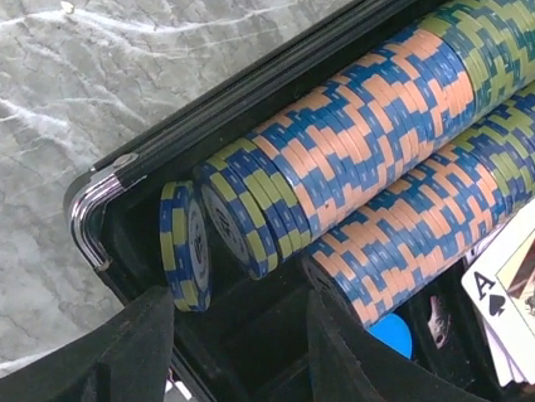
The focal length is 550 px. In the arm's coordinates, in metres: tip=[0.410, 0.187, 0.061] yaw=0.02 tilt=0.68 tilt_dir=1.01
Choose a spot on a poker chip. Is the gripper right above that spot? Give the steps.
Poker chip: at (183, 227)
Where the gripper would land: (212, 274)
Error right in the picture ≈ -0.011 m
Error up in the picture ≈ 0.018 m
Picture right, in the arm's axes = (cos(yaw), sin(yaw)) = (cos(0.02), sin(0.02)) = (1.000, 0.020)
Picture up, in the arm's axes = (-sin(yaw), cos(yaw)) = (-0.020, 1.000)
Move = error right × picture right + error up × picture up = -0.011 × (1.000, 0.020) + 0.018 × (-0.020, 1.000) = (-0.011, 0.018) m
Goal = tip + move = (0.410, 0.187) + (-0.011, 0.018) = (0.399, 0.205) m
Length of the move = √((-0.011)² + 0.018²) = 0.021 m
Lined up (within 0.02 m)? 0.021 ≥ 0.02, so no
